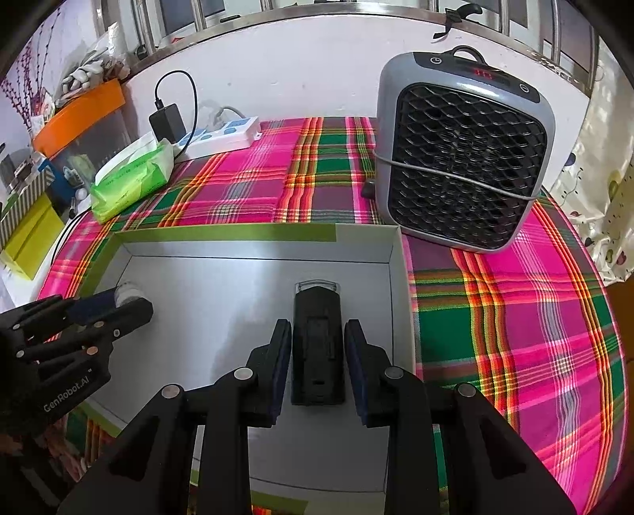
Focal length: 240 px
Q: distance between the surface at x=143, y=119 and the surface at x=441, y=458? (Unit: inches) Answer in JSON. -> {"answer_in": 29}
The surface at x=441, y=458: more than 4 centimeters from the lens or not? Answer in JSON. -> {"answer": true}
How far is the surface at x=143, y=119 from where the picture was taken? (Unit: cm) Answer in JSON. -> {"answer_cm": 40}
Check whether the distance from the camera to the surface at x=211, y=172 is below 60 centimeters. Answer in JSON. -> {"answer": true}
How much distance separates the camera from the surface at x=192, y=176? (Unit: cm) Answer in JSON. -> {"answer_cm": 27}
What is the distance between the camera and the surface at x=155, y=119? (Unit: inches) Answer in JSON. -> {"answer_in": 11}
